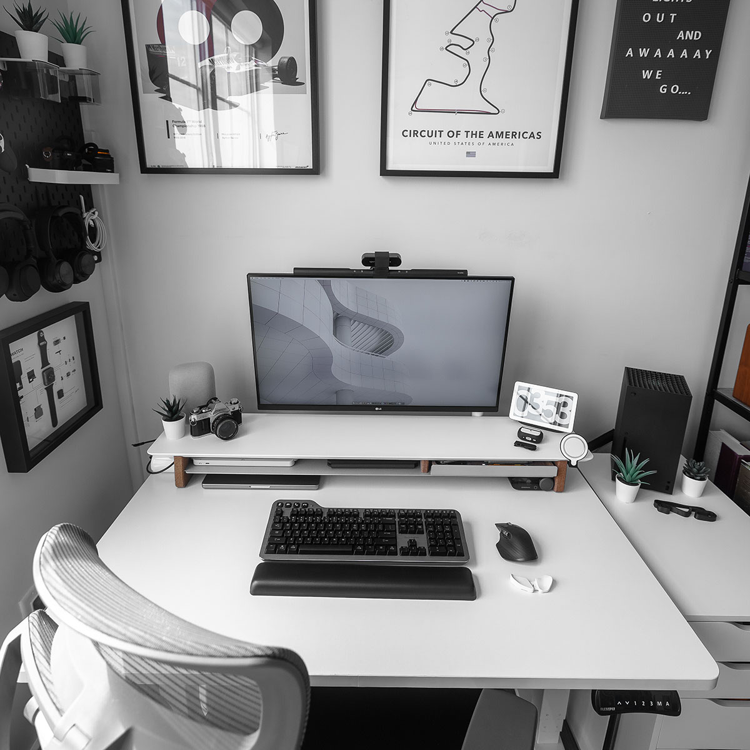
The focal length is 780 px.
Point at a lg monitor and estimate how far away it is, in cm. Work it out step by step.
Location: (378, 341)
Opposite edges: (252, 339), (504, 344)
Apparent size = √((504 - 252)² + (344 - 339)²) = 252 px
Real size ≈ 63.9 cm
Depth = focal length · real size / apparent size = 780 · 63.9 / 252 = 197.8 cm
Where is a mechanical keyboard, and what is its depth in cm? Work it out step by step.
Location: (364, 535)
Opposite edges: (266, 530), (464, 537)
Apparent size = √((464 - 266)² + (537 - 530)²) = 198 px
Real size ≈ 41.8 cm
Depth = focal length · real size / apparent size = 780 · 41.8 / 198 = 164.7 cm
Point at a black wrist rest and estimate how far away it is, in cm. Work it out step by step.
Location: (362, 582)
Opposite edges: (252, 580), (472, 584)
Apparent size = √((472 - 252)² + (584 - 580)²) = 220 px
Real size ≈ 43.8 cm
Depth = focal length · real size / apparent size = 780 · 43.8 / 220 = 155.3 cm
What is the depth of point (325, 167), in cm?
201.9
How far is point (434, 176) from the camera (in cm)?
201.1
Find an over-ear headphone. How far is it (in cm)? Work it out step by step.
Location: (64, 254)
Opposite edges: (54, 207), (74, 282)
Apparent size = √((74 - 54)² + (282 - 207)²) = 78 px
Real size ≈ 18.4 cm
Depth = focal length · real size / apparent size = 780 · 18.4 / 78 = 184.0 cm
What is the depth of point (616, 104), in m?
1.939
